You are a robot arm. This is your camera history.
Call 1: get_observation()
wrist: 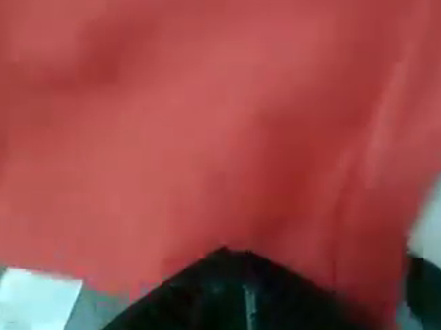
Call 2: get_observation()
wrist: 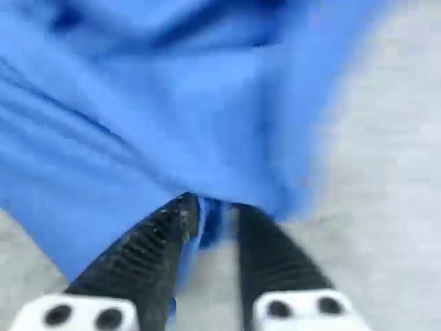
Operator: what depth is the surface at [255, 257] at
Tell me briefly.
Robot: About 3.8 inches from the camera.
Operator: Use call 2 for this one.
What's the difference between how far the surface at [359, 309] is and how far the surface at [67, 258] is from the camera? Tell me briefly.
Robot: Just about 2.2 inches.
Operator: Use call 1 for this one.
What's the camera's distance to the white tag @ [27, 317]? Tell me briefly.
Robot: Its depth is about 6.5 inches.
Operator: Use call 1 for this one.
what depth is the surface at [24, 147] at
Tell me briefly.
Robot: Close to 5.9 inches.
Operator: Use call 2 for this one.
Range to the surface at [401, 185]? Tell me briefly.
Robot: Roughly 6.7 inches.
